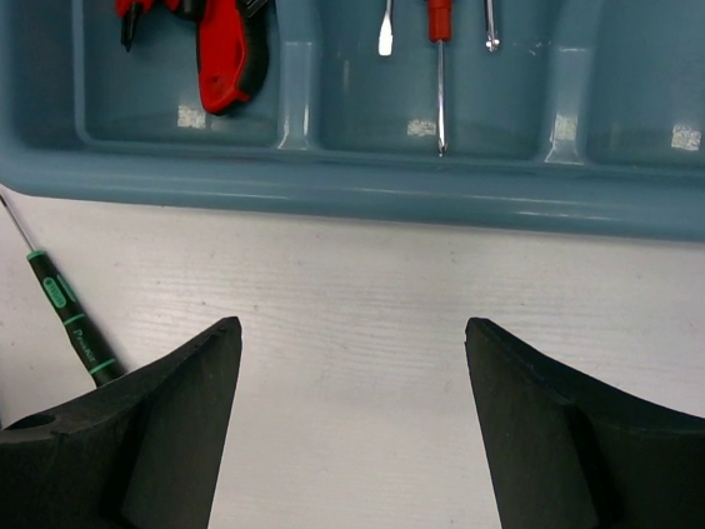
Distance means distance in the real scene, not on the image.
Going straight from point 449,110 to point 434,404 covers 6.6 inches.
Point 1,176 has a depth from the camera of 8.3 inches.
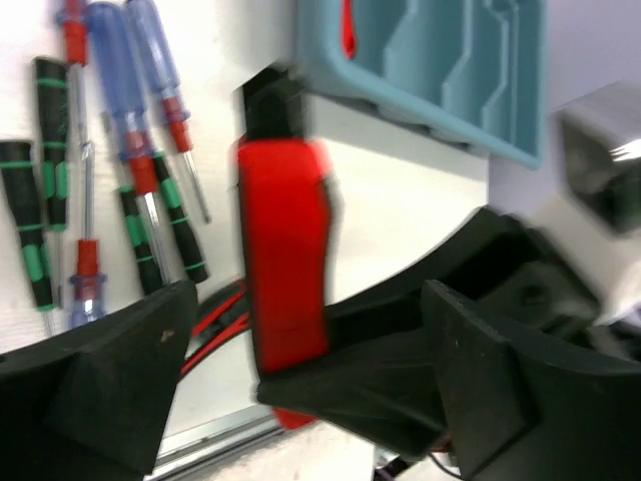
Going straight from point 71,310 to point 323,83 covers 10.3 inches.
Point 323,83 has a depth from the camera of 13.5 inches.
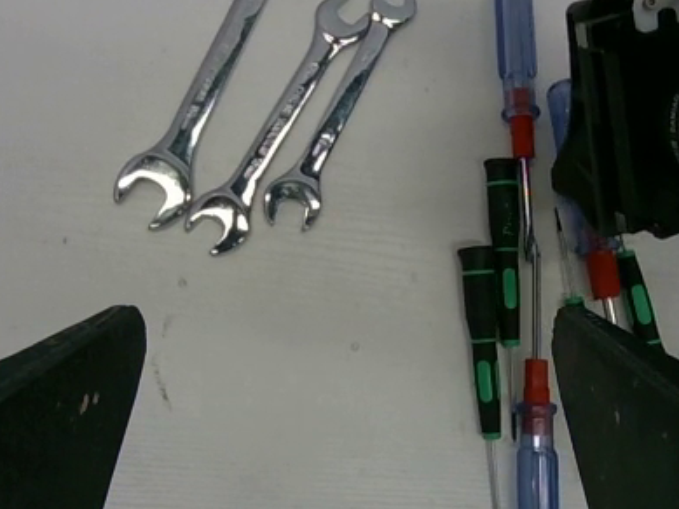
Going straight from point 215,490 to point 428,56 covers 9.9 inches.
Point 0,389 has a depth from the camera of 3.9 inches.
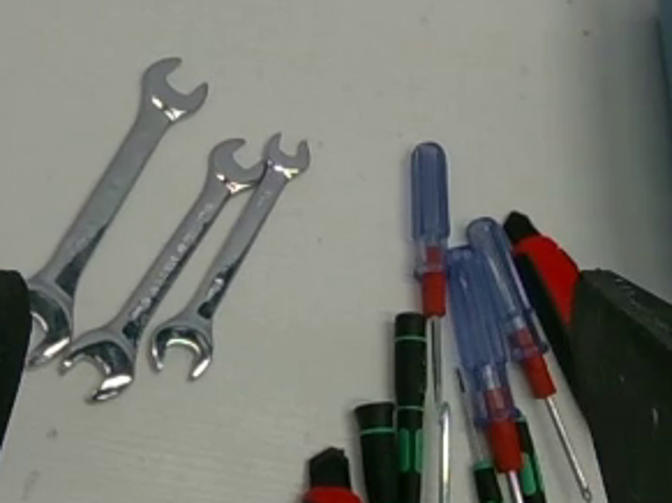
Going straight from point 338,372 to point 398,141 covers 5.7 inches.
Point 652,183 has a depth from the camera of 22.7 inches.
